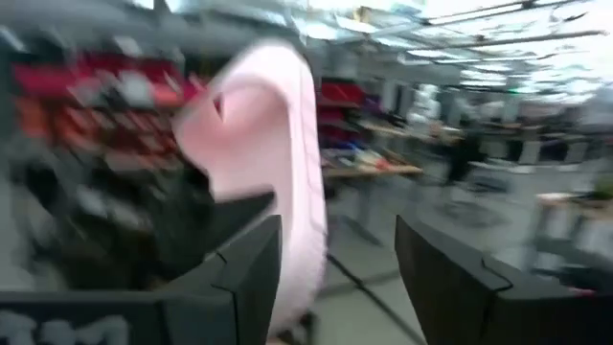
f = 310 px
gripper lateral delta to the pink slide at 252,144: Left: 2.0 in
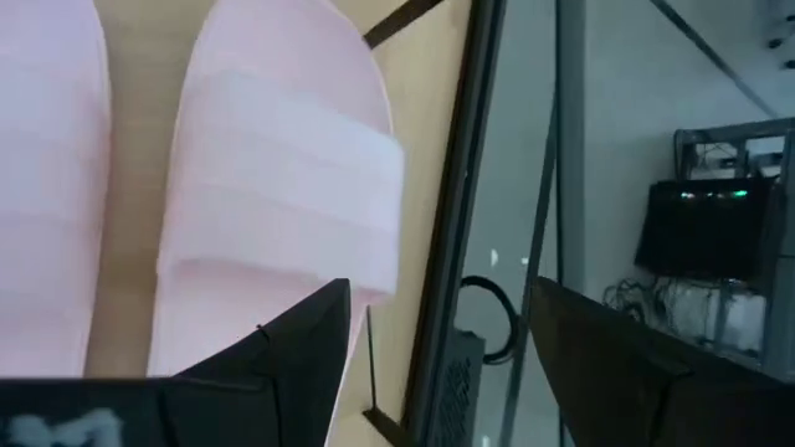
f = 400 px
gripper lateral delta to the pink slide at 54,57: Left: 5.2 in
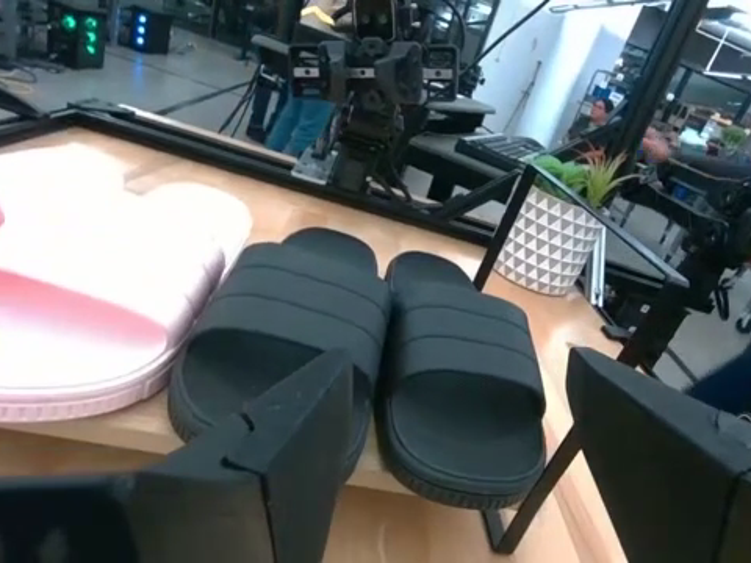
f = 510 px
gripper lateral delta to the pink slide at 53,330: Left: 7.2 in
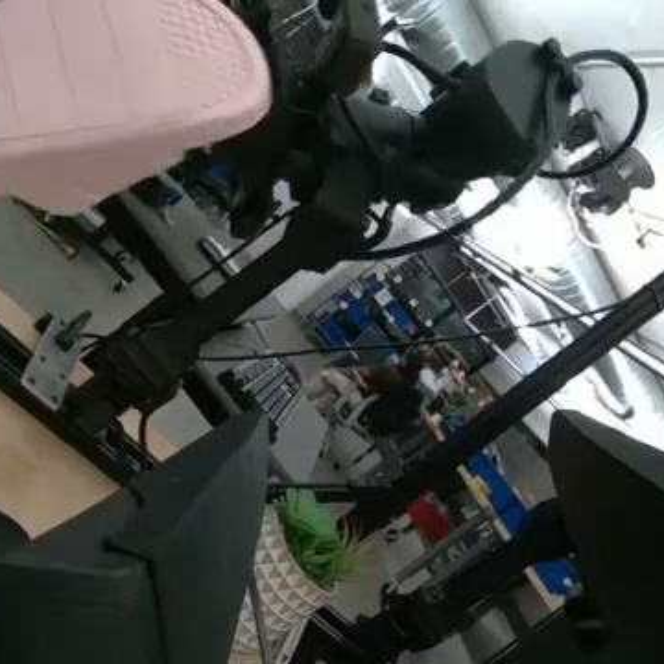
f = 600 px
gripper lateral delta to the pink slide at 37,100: Left: 5.8 in
